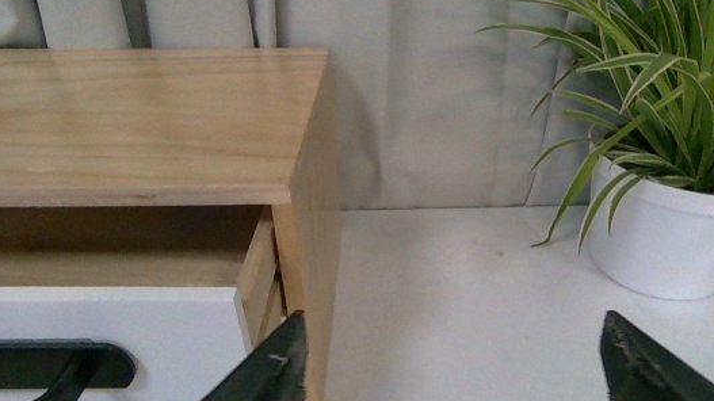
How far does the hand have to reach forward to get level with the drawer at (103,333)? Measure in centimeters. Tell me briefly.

Looks like 10.3 cm.

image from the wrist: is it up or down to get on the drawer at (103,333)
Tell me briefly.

Needs to go down.

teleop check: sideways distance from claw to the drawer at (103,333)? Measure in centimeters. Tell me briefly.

Estimate: 14.2 cm left.

